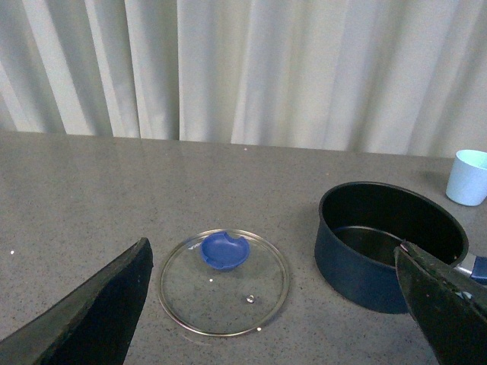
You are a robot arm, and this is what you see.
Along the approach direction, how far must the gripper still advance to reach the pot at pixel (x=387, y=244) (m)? 0.268 m
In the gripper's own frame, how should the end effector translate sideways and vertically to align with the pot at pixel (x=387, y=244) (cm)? 20.7 cm right, then 22.9 cm down
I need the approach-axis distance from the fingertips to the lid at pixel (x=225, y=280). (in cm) 20.0 cm
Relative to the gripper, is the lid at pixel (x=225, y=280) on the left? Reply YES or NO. YES
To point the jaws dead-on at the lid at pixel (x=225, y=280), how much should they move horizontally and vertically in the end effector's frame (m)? 0.031 m left, then 0.229 m down
